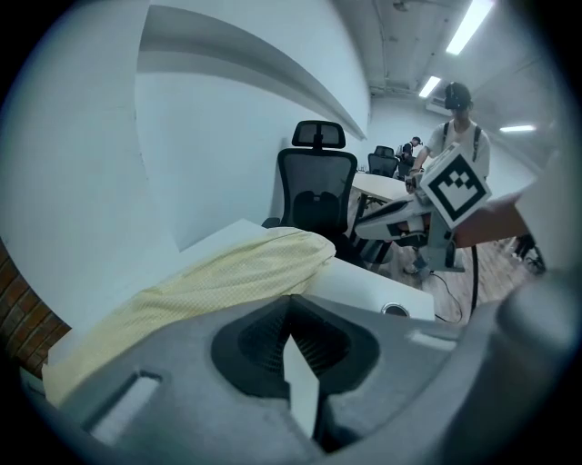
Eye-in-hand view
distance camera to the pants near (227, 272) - 10.6 inches
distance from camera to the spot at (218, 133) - 18.4 inches
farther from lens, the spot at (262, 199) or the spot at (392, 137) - The spot at (392, 137)
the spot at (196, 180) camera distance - 18.3 inches
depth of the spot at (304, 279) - 10.2 inches
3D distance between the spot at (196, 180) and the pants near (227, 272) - 16.5 inches
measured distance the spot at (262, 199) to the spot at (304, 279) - 26.8 inches
